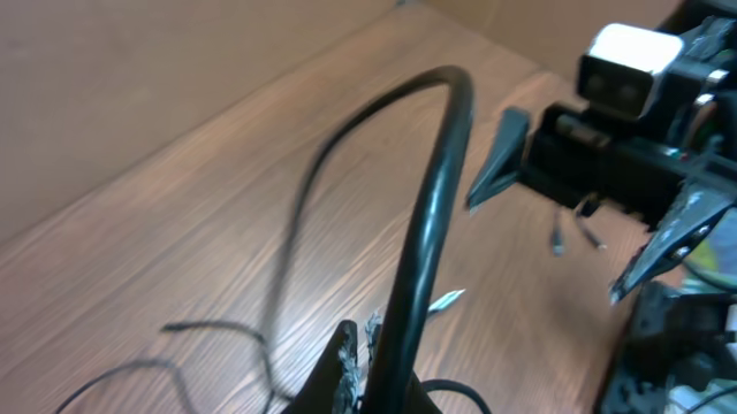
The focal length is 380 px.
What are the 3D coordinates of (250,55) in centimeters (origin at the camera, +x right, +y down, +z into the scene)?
(-21.4, -27.4, 67.1)

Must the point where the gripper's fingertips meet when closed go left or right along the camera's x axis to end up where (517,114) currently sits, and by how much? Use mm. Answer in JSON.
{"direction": "right", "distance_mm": 109}

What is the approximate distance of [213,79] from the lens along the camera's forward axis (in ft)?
2.09

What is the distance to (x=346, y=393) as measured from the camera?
0.06 meters

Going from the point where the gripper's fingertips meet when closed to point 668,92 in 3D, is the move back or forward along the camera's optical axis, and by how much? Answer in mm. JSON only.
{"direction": "forward", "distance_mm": 109}

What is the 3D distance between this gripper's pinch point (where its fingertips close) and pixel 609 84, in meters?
0.21

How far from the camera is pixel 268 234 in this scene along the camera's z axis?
0.57 meters

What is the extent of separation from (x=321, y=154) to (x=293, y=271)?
22.3 cm

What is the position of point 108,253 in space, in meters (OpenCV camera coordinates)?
(-0.367, 0.065, 0.522)

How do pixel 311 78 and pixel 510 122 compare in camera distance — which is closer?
pixel 510 122

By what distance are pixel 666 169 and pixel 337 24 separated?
74.8 cm

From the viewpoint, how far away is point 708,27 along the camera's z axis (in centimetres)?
23.5

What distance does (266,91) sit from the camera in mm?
735

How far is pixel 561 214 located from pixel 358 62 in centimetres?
51.5

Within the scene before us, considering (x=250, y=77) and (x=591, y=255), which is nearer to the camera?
(x=591, y=255)

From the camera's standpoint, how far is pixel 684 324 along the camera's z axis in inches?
16.13

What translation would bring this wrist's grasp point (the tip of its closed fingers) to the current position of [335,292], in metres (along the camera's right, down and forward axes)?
(-0.047, 0.087, 0.436)

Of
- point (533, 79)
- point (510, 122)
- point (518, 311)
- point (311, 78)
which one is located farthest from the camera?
point (533, 79)

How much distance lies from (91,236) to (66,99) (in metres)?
0.19

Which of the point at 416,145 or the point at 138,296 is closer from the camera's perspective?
the point at 138,296

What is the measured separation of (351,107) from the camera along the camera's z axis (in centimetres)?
73.9

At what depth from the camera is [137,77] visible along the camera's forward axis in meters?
0.53

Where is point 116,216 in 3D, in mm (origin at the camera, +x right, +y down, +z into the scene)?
(-377, 14, 554)

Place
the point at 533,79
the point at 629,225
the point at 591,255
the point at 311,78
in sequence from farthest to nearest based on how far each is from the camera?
the point at 533,79 > the point at 311,78 > the point at 629,225 > the point at 591,255

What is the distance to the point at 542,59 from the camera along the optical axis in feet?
2.91

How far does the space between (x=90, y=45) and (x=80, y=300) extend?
1.067ft

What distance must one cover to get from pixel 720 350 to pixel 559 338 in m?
0.18
